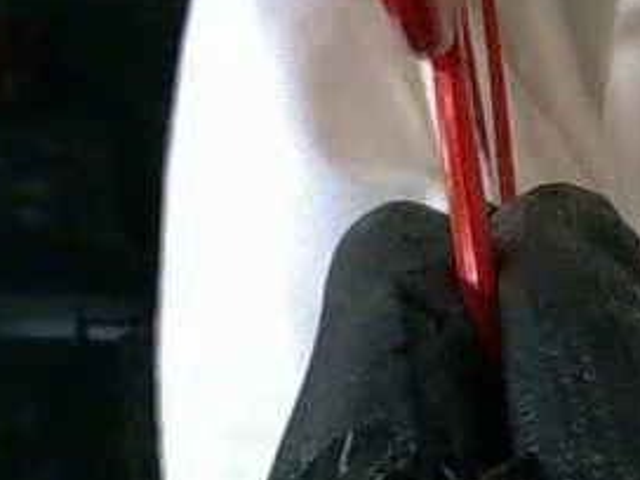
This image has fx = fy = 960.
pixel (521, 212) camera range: 83 millimetres
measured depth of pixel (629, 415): 60 millimetres
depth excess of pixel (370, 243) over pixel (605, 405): 20 millimetres
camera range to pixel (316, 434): 64 millimetres
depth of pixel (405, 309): 72 millimetres
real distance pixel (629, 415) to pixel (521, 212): 27 millimetres
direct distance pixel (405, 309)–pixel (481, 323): 6 millimetres
